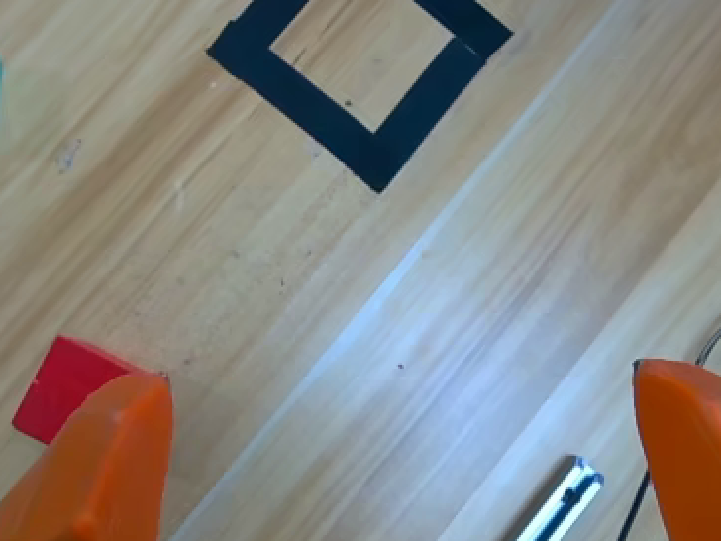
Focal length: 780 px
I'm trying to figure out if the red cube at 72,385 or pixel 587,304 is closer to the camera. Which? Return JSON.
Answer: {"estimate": "red cube at 72,385"}
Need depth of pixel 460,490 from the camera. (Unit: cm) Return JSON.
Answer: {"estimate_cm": 34.1}
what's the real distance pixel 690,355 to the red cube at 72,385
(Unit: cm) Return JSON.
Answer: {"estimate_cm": 27.2}
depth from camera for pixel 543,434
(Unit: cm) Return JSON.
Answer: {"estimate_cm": 34.8}
